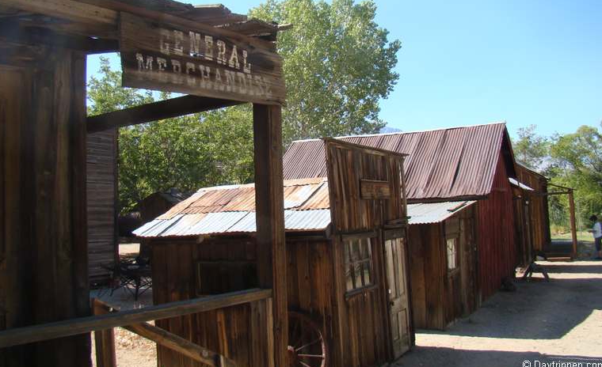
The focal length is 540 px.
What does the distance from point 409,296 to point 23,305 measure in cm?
793

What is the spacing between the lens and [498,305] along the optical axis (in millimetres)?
14559

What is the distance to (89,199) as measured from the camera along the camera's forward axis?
16.6m

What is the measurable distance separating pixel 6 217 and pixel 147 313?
121 cm

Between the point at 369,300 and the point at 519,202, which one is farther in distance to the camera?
the point at 519,202

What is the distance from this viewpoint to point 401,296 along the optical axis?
10.1 m

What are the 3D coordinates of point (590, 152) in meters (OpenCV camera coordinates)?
(19.59, -2.12, 36.68)

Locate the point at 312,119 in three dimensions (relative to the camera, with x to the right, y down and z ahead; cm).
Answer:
(75, -419, 3513)

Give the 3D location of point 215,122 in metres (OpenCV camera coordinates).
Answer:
(-4.40, -3.10, 27.74)

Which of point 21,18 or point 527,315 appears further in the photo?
point 527,315

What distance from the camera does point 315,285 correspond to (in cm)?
799

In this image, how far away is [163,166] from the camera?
24.3m

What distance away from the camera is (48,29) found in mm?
3763

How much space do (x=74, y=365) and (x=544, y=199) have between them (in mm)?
27778

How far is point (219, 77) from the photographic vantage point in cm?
424

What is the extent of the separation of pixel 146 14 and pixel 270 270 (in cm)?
232

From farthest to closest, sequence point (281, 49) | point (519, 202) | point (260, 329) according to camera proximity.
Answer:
point (281, 49), point (519, 202), point (260, 329)

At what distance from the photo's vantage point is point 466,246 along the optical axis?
14.1 meters

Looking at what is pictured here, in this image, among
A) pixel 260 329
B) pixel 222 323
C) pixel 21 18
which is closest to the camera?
pixel 21 18

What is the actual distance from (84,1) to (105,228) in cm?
1428

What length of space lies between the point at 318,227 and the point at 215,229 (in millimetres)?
1577

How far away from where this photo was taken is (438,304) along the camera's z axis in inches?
478

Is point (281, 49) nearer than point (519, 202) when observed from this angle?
No
